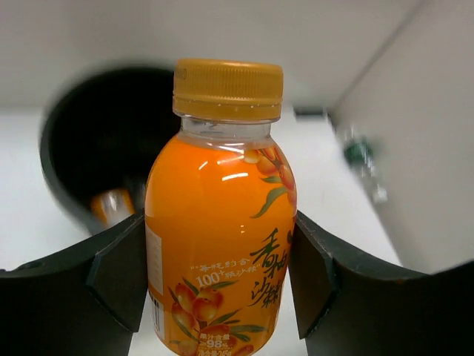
### how far to the orange bottle near (221,198) from the fingertips
A. 2.9 centimetres
B. 5.6 centimetres
B

